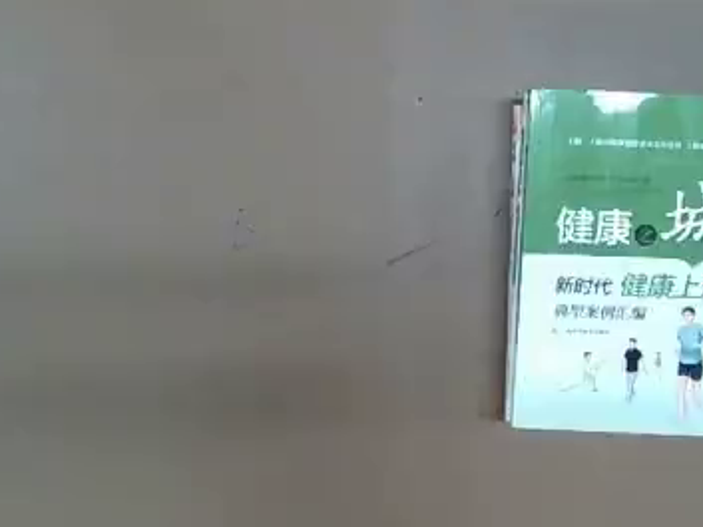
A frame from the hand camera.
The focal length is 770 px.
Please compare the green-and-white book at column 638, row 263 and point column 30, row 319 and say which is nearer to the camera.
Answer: the green-and-white book at column 638, row 263
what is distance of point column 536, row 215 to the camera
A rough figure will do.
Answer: 527 mm
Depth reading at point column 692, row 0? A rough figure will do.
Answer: 543 mm
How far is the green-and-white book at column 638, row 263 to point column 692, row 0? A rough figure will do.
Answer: 197 mm
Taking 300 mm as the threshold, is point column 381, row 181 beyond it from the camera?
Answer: yes
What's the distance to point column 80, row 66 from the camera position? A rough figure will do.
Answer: 586 mm
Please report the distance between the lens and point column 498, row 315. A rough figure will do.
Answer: 577 mm
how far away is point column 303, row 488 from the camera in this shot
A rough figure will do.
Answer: 603 mm
